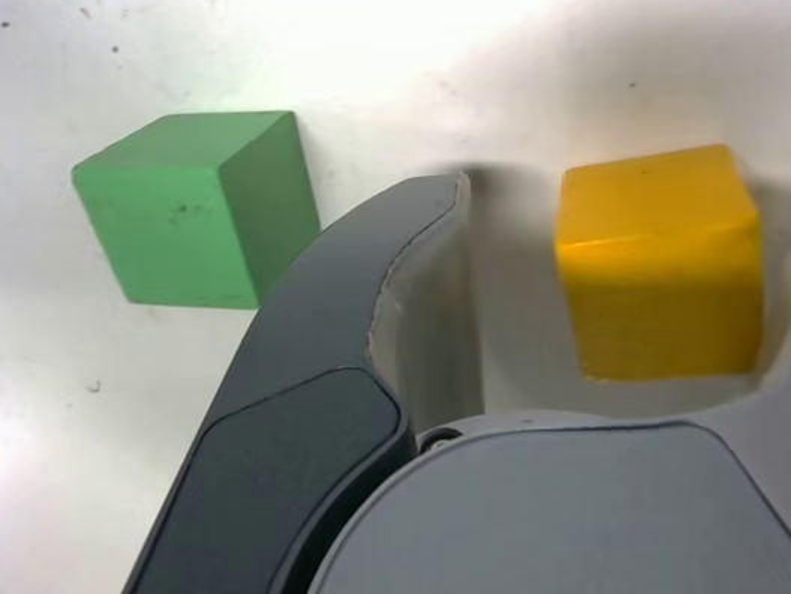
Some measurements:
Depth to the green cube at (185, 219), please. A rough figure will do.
Approximately 14 cm.

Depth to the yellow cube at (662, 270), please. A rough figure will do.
Approximately 12 cm.

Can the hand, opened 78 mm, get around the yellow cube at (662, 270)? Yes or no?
Yes

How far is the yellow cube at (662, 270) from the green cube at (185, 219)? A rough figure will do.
Just about 11 cm.

